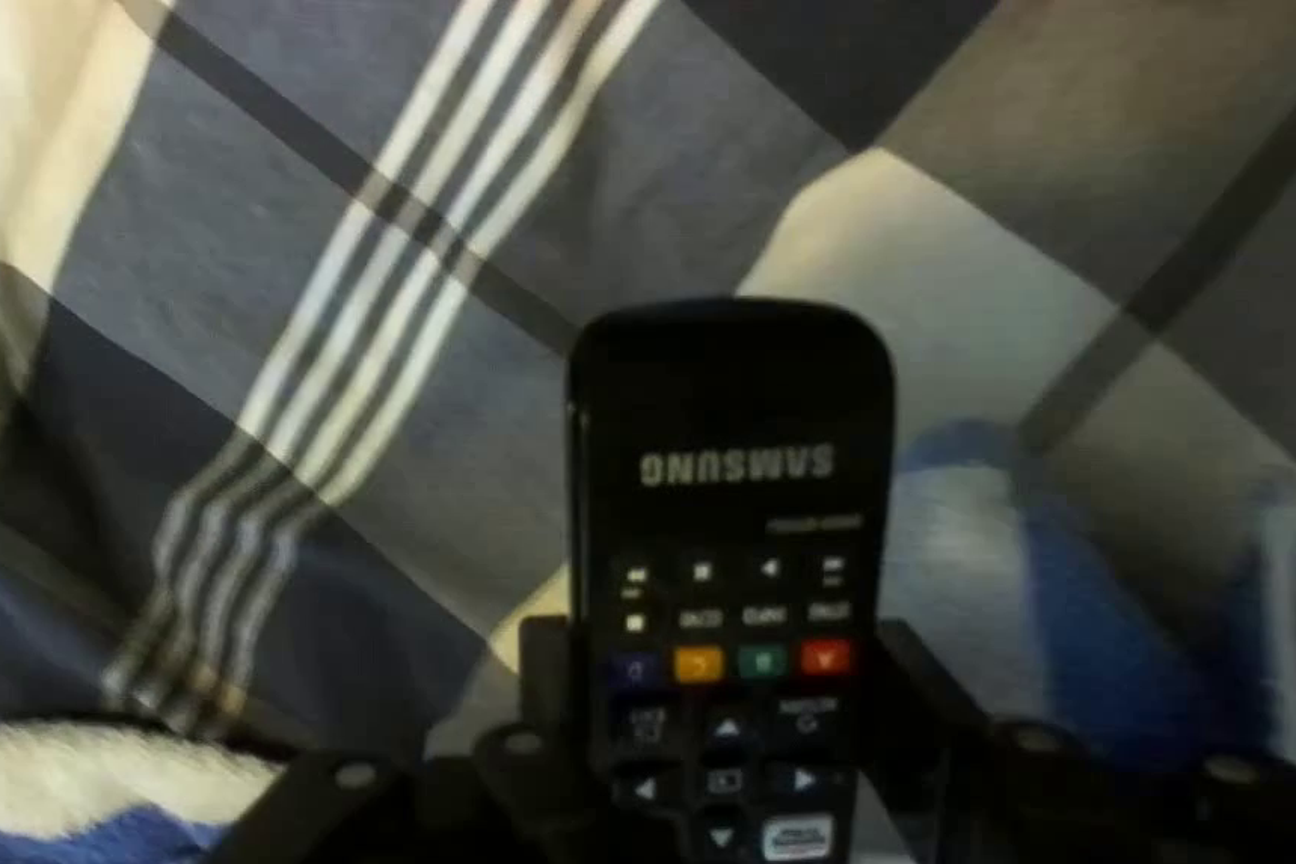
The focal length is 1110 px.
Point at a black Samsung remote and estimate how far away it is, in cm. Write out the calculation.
Location: (730, 499)
Endpoints: (571, 609), (875, 625)
Span in the image = sqrt((875 - 571)^2 + (625 - 609)^2) = 304 px
Physical span ≈ 4.1 cm
Depth = focal length * physical span / span in the image = 1110 * 4.1 / 304 = 15.0 cm
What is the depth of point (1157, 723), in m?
0.237
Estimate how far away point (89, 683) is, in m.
0.329
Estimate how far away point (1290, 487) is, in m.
0.245
